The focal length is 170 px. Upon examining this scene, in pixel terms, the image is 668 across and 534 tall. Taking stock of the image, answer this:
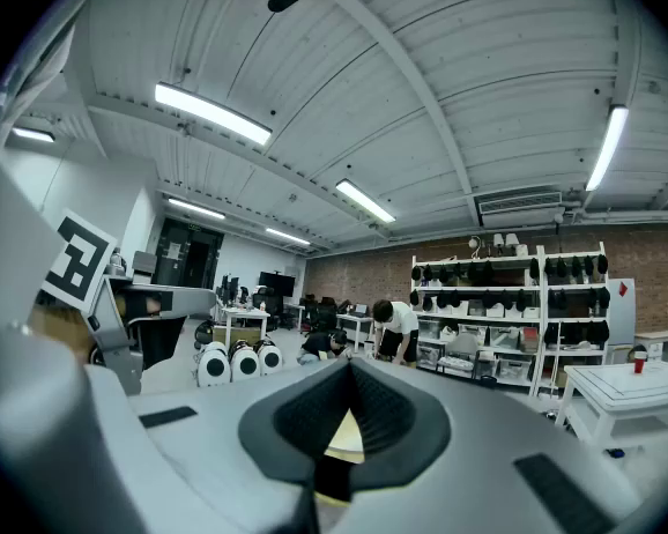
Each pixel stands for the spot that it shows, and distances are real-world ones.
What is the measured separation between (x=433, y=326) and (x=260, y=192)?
12.575ft

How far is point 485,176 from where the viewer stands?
5.628 feet

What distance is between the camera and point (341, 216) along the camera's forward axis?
3718mm

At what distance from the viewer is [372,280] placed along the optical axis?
4.148 metres

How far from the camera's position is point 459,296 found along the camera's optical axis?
88.07 inches

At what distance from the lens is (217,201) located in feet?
11.266

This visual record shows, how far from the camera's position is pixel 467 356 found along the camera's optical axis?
1.852m

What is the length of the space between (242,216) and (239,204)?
30.6 cm

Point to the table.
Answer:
(343, 434)

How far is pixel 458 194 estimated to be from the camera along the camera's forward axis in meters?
2.182

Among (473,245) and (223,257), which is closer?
(473,245)

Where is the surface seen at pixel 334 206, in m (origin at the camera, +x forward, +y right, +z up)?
(2.981, 0.002, 1.064)

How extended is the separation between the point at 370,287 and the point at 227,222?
4.001 meters

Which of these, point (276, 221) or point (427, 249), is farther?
point (276, 221)

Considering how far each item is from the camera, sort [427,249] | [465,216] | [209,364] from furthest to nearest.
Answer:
[427,249]
[465,216]
[209,364]

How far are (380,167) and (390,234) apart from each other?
2081 mm

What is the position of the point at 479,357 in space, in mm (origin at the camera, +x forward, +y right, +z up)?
(1512, 1689, -1072)

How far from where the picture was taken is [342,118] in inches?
59.02
